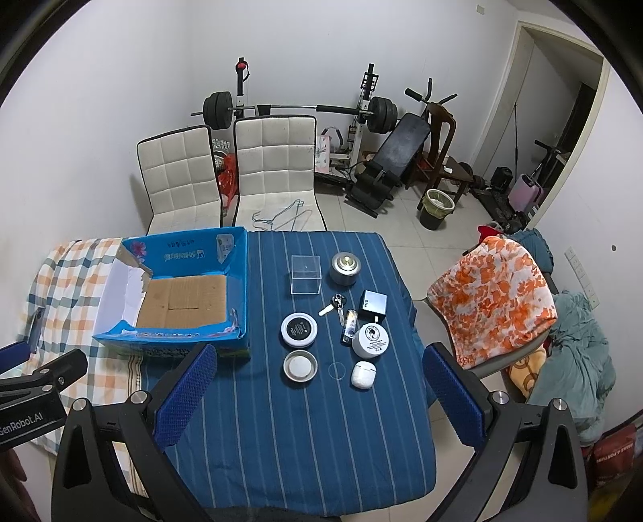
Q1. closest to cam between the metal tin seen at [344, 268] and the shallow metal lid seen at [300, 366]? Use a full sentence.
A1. Comparing how far the metal tin seen at [344, 268] and the shallow metal lid seen at [300, 366] are from the camera, the nearer is the shallow metal lid.

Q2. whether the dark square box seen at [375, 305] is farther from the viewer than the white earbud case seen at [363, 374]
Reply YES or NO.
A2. YES

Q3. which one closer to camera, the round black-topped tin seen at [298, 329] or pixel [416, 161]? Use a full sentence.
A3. Depth-wise, of the round black-topped tin seen at [298, 329] and pixel [416, 161], the nearer is the round black-topped tin seen at [298, 329].

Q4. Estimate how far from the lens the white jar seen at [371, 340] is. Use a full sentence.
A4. By my estimate, the white jar seen at [371, 340] is 46.9 cm from the camera.

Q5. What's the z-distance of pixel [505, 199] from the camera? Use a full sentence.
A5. The camera sees pixel [505, 199] at a depth of 226.7 cm.

